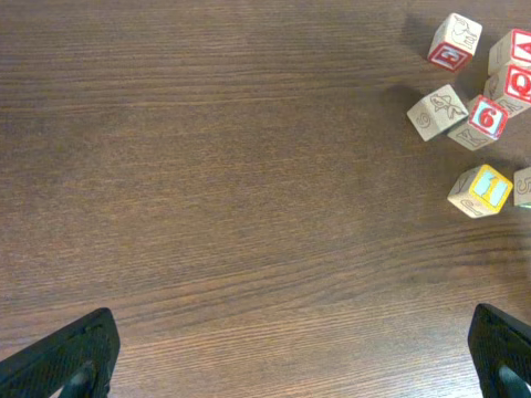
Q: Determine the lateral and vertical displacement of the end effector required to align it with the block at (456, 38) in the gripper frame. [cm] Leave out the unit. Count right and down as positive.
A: 13.6, -6.2
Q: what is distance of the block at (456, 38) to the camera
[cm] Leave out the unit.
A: 30.3
